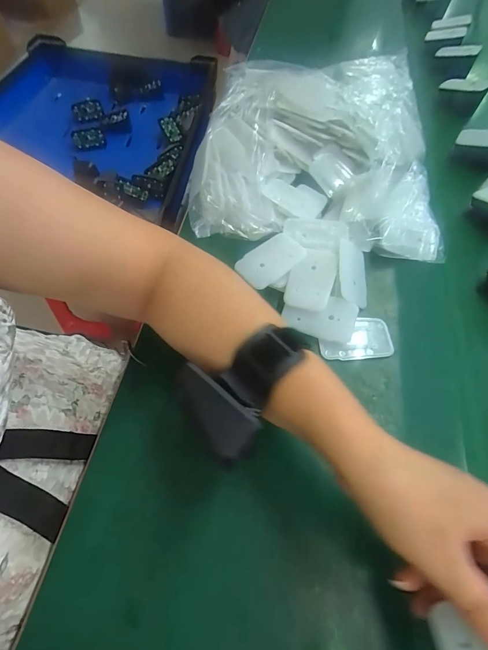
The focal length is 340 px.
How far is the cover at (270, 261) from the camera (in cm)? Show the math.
Edges: (245, 280), (294, 240)
Real size: about 6.5 cm
Size in the image = sqrt((294 - 245)^2 + (280 - 240)^2) = 63 px
Distance = focal length * real size / size in the image = 340 * 6.5 / 63 = 35.1 cm
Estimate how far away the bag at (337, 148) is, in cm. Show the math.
Edges: (190, 177), (427, 177)
Real size: about 29.7 cm
Size in the image = 427 - 190 = 237 px
Distance = focal length * real size / size in the image = 340 * 29.7 / 237 = 42.6 cm
